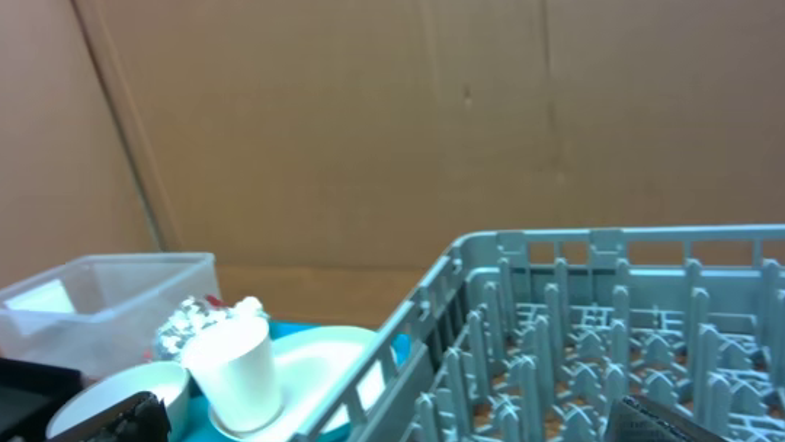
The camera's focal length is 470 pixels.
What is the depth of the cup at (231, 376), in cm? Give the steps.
Real size ≈ 10.3 cm
Edges: (221, 322), (242, 432)
Size in the image = sqrt((242 - 221)^2 + (432 - 322)^2) = 112 px
Distance = focal length * real size / size in the image = 470 * 10.3 / 112 = 43.2 cm
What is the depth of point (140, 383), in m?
0.49
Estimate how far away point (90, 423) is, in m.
0.07
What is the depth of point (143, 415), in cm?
8.7
